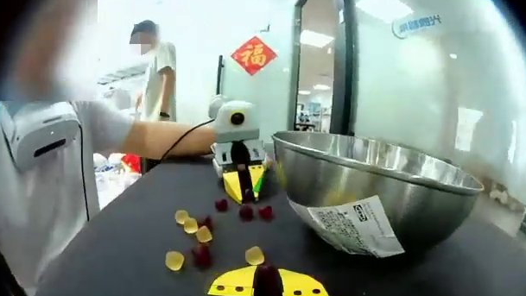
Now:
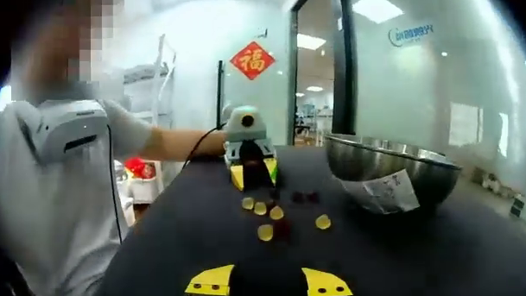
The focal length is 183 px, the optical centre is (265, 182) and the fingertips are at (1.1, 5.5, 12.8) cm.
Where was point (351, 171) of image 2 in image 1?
[302, 190]
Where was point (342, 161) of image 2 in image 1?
[290, 176]
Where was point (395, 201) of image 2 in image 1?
[360, 242]
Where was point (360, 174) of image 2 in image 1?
[315, 196]
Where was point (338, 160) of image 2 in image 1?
[286, 174]
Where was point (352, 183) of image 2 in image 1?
[302, 208]
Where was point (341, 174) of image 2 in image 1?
[291, 194]
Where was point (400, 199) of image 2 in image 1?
[369, 241]
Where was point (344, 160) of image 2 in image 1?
[292, 173]
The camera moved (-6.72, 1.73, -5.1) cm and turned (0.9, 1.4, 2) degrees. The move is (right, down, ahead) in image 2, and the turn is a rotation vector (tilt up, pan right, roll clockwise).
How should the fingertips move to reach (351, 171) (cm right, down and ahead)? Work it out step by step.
In image 1: (302, 190)
Lens distortion: too large to triangulate
Estimated depth ≈ 17.0 cm
Right of the camera ≈ 8.7 cm
Down from the camera ≈ -1.1 cm
From the fingertips = (right, down, depth) − fingertips = (8.7, -1.1, 17.0) − (1.1, 5.5, 12.8) = (7.6, -6.6, 4.2) cm
If I closed now, would that point be between the fingertips? no
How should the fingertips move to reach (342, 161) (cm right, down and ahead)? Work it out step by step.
In image 1: (290, 176)
Lens distortion: too large to triangulate
Estimated depth ≈ 18.2 cm
Right of the camera ≈ 8.2 cm
Down from the camera ≈ -2.2 cm
From the fingertips = (right, down, depth) − fingertips = (8.2, -2.2, 18.2) − (1.1, 5.5, 12.8) = (7.1, -7.7, 5.4) cm
If I closed now, would that point be between the fingertips? no
